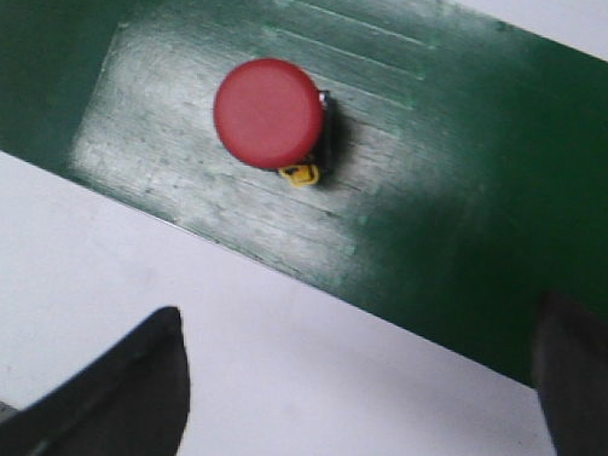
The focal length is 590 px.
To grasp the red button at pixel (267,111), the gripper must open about 4cm.
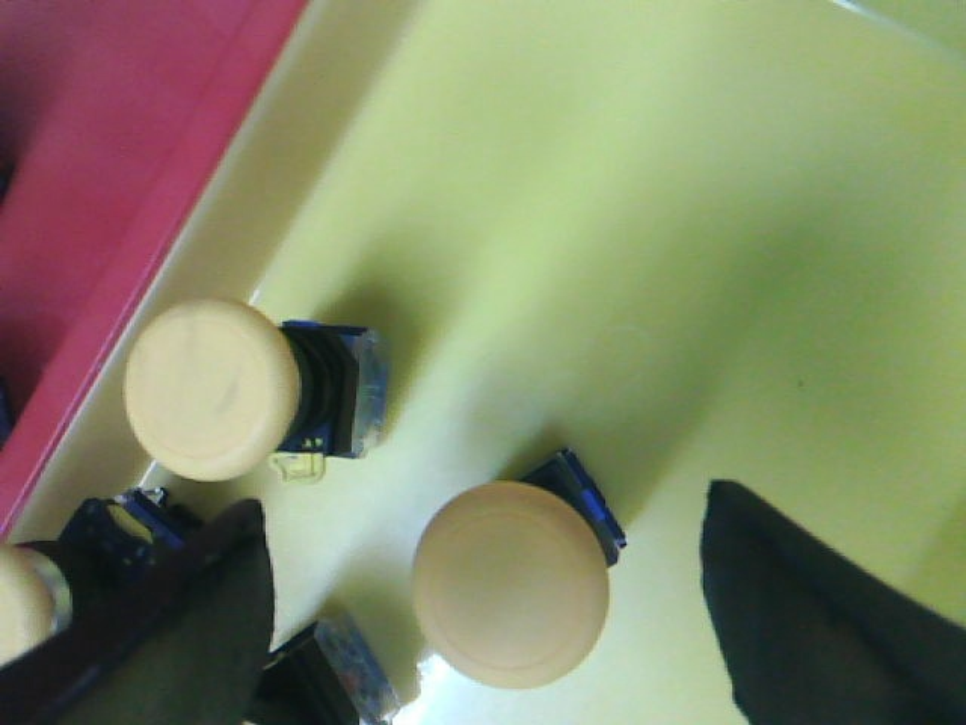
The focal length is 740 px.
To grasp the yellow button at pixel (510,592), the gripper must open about 4cm.
